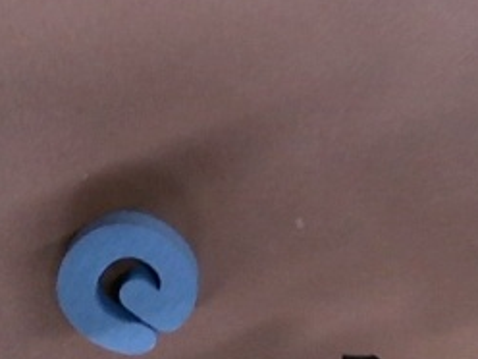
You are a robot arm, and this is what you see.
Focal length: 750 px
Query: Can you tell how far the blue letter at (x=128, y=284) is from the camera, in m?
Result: Around 0.168 metres
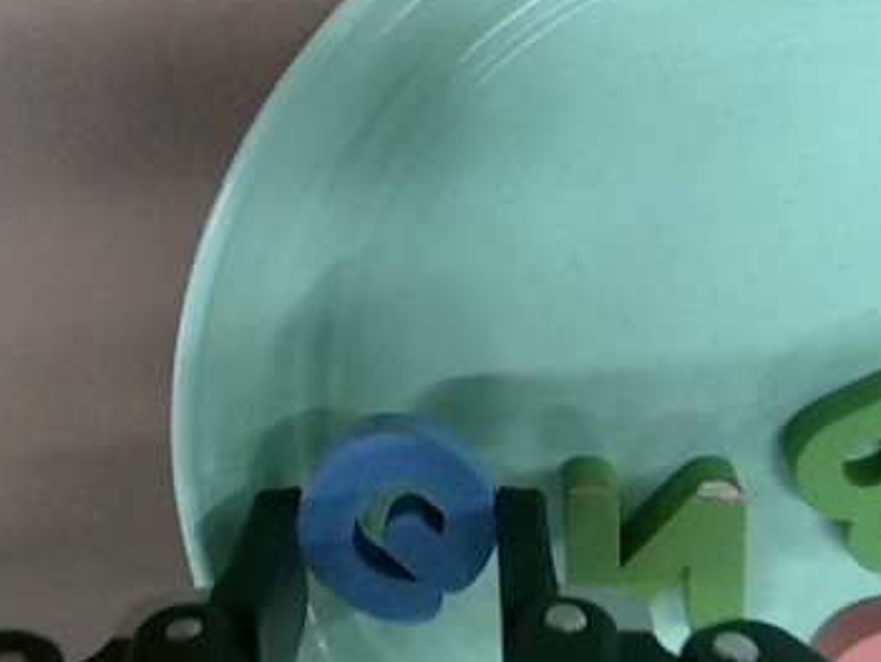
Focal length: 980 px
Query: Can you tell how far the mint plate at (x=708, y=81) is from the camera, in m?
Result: Around 0.148 metres
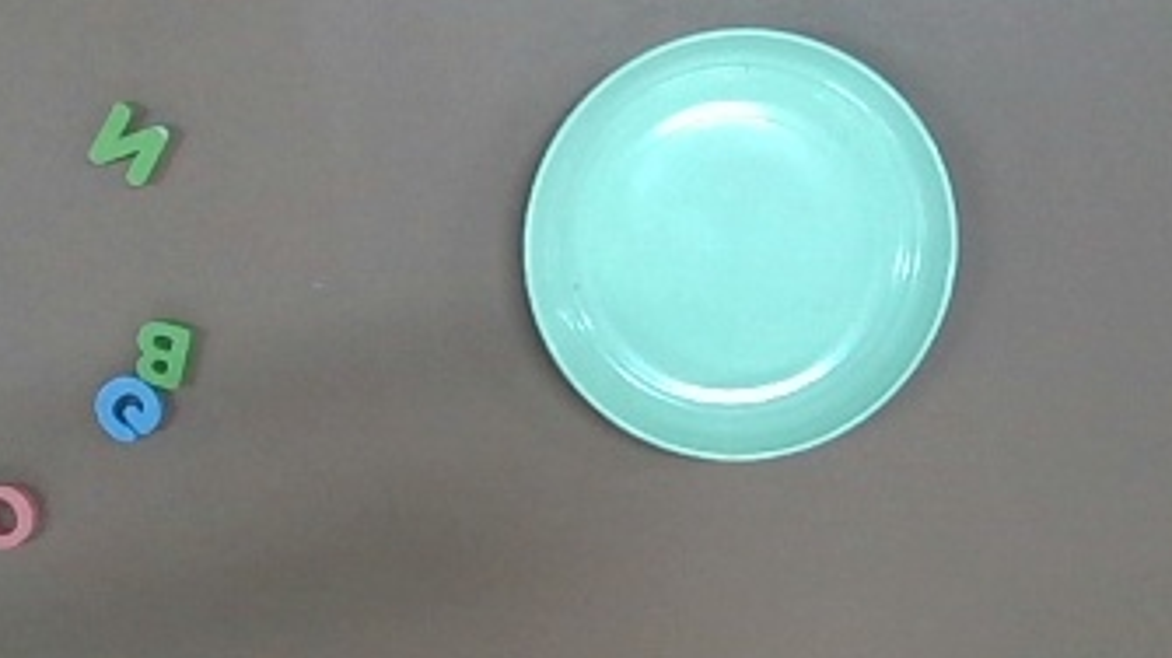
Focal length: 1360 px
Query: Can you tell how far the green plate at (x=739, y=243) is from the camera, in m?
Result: Around 0.640 metres
